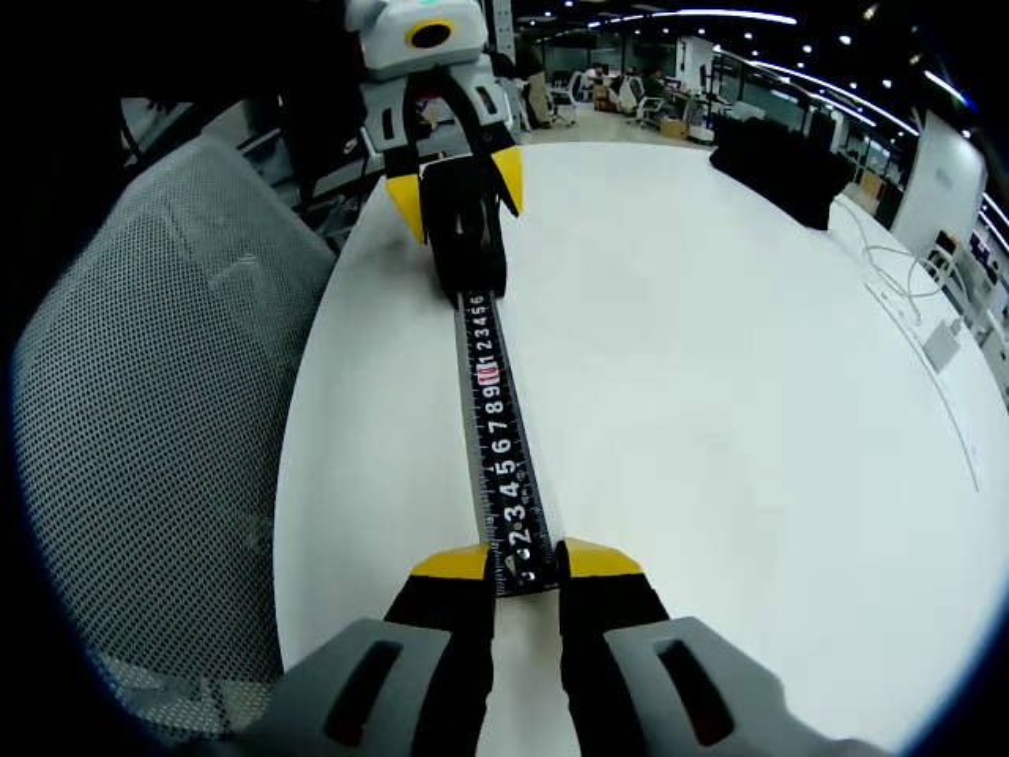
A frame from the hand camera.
- the tape measure at <506, 489> width estimate: 1 inch
